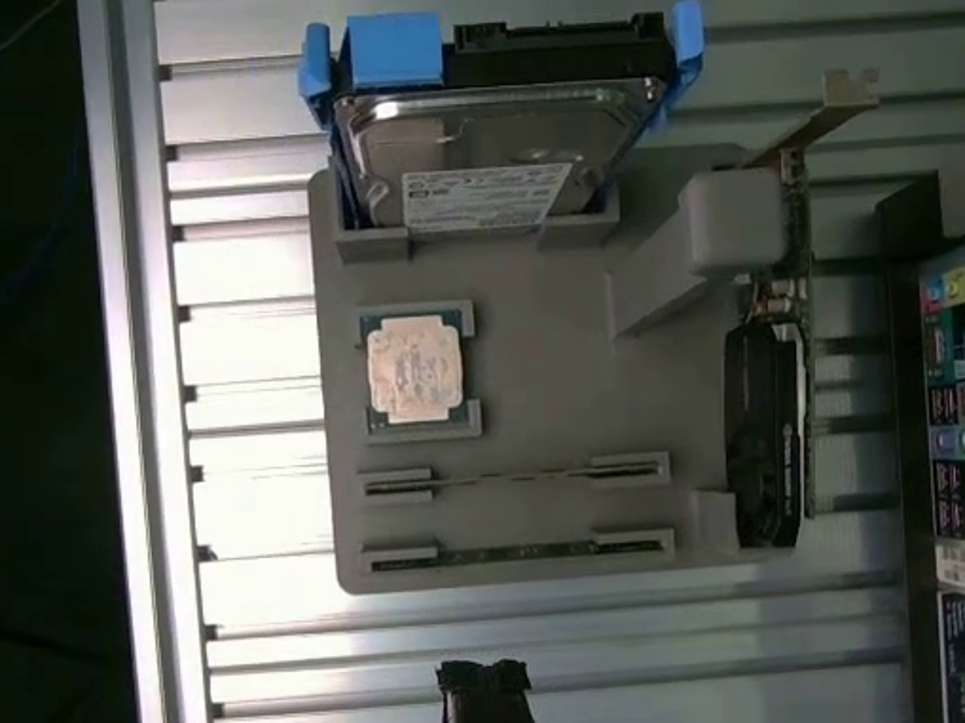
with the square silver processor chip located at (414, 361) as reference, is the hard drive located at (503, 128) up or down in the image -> up
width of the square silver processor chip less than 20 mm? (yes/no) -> No
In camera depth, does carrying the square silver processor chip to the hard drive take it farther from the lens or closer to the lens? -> closer
